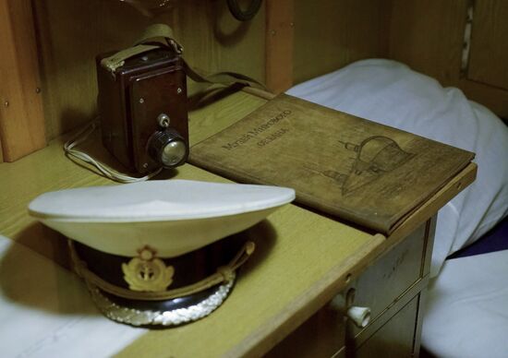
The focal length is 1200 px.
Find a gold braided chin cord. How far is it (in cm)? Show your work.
Position in the image: (168, 293)
Opposite edges: (85, 280), (249, 256)
Apparent size = sqrt((249 - 85)**2 + (280 - 256)**2) = 166 px
Actual size ~ 18.6 cm
Distance = focal length * actual size / apparent size = 1200 * 18.6 / 166 = 134.5 cm
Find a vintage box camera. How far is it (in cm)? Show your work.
Position in the image: (145, 111)
Opposite edges: (139, 54), (150, 171)
Apparent size = sqrt((150 - 139)**2 + (171 - 54)**2) = 118 px
Actual size ~ 14.9 cm
Distance = focal length * actual size / apparent size = 1200 * 14.9 / 118 = 151.5 cm
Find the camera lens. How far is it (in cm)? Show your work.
Position in the image: (168, 149)
Opposite edges: (151, 136), (185, 160)
Apparent size = sqrt((185 - 151)**2 + (160 - 136)**2) = 42 px
Actual size ~ 5.2 cm
Distance = focal length * actual size / apparent size = 1200 * 5.2 / 42 = 148.6 cm
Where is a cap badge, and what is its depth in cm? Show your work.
Position in the image: (147, 272)
Opposite edges: (122, 266), (172, 278)
Apparent size = sqrt((172 - 122)**2 + (278 - 266)**2) = 51 px
Actual size ~ 5.6 cm
Distance = focal length * actual size / apparent size = 1200 * 5.6 / 51 = 131.8 cm
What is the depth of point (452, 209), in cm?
181.0
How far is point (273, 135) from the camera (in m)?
1.644
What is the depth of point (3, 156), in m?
1.611
